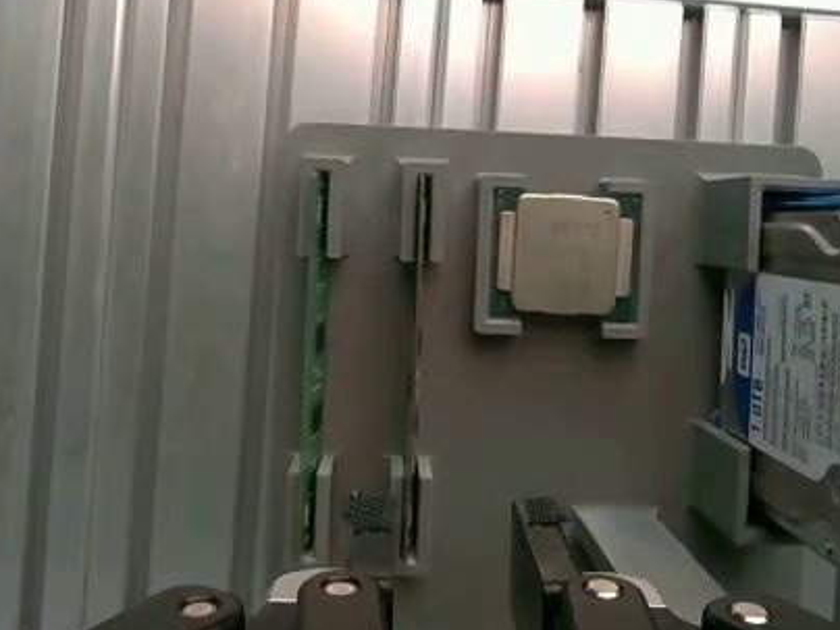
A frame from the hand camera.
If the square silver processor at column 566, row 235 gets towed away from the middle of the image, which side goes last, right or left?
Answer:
Left.
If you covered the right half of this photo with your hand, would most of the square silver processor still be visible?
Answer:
No.
